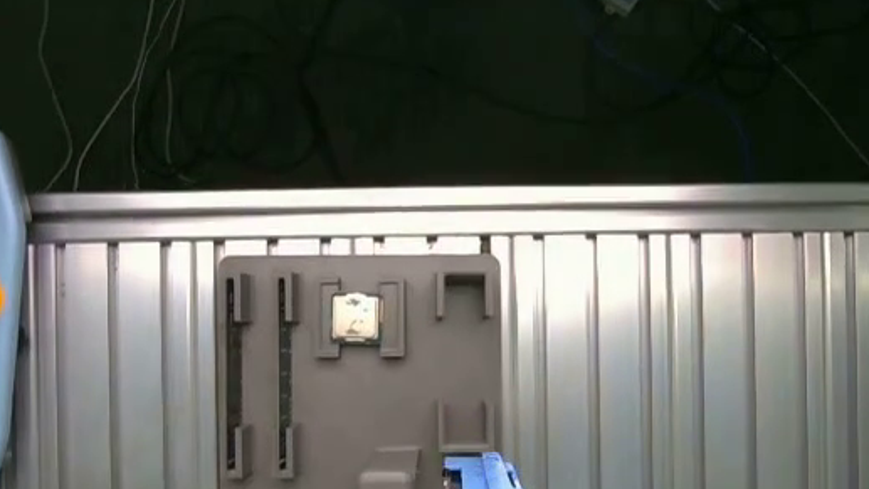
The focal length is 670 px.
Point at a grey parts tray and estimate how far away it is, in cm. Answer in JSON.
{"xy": [360, 363], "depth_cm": 48.8}
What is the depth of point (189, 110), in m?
1.338
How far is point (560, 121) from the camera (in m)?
1.348
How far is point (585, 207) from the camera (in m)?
0.503
